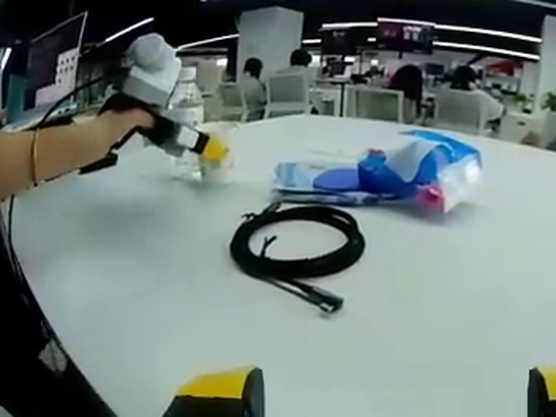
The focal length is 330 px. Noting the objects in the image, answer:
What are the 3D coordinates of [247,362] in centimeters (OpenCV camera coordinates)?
(-2.4, 9.2, 18.7)

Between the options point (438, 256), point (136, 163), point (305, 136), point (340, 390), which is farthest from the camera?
point (305, 136)

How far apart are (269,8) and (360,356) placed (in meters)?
5.826

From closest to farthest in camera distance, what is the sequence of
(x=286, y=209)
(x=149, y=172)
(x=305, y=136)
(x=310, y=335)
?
1. (x=310, y=335)
2. (x=286, y=209)
3. (x=149, y=172)
4. (x=305, y=136)

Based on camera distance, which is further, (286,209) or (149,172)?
(149,172)

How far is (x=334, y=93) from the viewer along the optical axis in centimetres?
346.4

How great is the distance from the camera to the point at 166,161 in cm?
69.3

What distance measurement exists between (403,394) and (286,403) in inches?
2.52

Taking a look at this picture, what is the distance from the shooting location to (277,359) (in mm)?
187

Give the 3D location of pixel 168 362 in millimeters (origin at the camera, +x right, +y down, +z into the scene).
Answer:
(-76, 94, 189)

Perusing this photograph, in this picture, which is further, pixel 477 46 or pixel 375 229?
pixel 477 46

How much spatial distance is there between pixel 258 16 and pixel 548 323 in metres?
5.857

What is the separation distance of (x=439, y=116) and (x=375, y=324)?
9.779 ft

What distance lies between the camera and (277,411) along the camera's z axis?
152mm

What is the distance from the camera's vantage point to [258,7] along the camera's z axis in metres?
5.037

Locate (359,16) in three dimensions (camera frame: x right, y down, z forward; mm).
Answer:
(1131, -3229, 4785)

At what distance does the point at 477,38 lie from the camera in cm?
416.3

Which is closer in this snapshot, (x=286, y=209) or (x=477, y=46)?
(x=286, y=209)

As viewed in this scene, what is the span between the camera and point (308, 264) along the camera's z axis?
269 mm

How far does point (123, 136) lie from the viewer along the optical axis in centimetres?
38.0

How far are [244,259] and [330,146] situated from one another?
529 millimetres

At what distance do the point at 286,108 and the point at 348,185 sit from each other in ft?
10.169

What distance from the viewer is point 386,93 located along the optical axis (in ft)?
8.521
